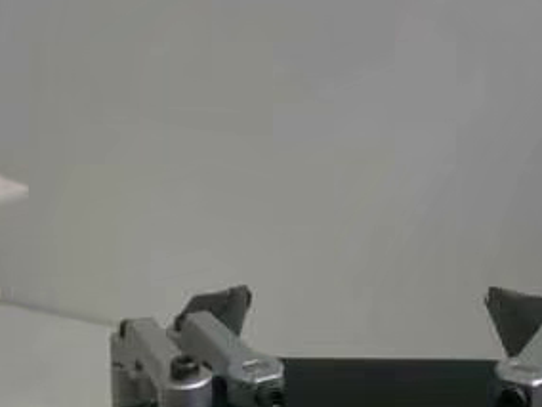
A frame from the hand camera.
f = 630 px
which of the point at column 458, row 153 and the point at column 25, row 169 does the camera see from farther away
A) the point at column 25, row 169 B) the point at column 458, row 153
A

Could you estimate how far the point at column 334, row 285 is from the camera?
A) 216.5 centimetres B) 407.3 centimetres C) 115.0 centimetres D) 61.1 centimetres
D

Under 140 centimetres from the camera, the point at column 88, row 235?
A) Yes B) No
A

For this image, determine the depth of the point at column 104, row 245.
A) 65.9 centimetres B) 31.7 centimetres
A

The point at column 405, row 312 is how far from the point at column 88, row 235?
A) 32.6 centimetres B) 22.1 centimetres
A

